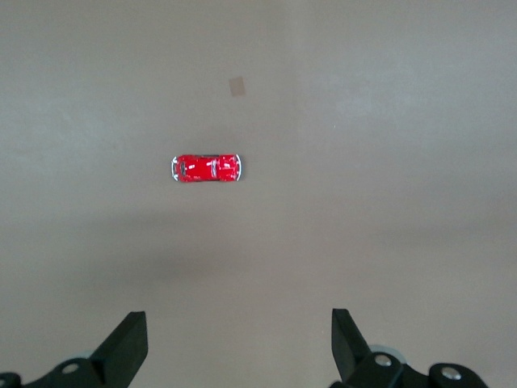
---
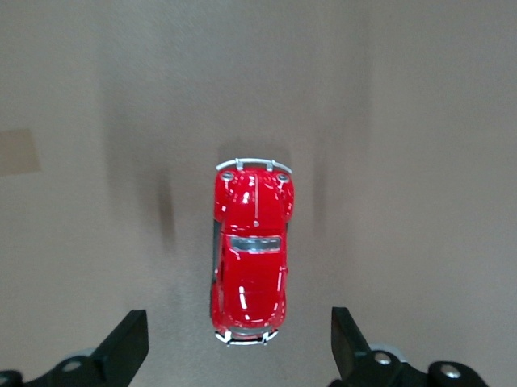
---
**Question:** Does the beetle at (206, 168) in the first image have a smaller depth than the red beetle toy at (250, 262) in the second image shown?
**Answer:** Nope

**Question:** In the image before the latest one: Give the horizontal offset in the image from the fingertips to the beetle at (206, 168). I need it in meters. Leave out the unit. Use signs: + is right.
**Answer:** -0.080

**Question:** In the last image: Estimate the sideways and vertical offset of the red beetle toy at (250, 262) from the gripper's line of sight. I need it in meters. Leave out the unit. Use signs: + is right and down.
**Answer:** (+0.005, -0.031)

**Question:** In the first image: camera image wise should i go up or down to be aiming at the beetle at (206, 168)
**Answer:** up

